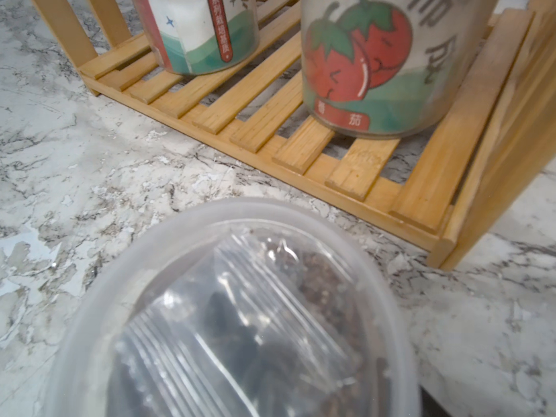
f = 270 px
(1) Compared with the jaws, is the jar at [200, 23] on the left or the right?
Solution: Left.
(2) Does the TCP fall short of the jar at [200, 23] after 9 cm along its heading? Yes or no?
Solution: Yes.
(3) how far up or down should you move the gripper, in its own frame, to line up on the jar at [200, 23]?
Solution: Up by 11.8 cm.
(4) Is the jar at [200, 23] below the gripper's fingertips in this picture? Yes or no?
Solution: No.
